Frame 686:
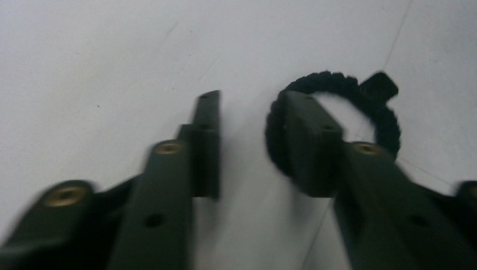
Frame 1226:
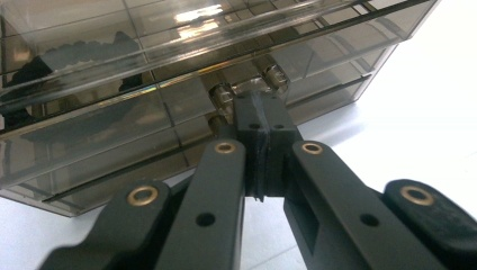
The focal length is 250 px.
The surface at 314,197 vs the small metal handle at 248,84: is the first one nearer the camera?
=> Yes.
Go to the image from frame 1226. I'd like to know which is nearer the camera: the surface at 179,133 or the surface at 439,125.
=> The surface at 179,133.
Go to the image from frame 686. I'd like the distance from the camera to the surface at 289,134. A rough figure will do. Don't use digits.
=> Nine centimetres.
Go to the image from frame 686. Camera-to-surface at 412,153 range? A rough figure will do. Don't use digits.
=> Eleven centimetres.
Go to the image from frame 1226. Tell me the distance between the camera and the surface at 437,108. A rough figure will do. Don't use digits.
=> Twenty-one centimetres.
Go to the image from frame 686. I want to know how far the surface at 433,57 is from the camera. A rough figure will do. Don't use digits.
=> Fourteen centimetres.
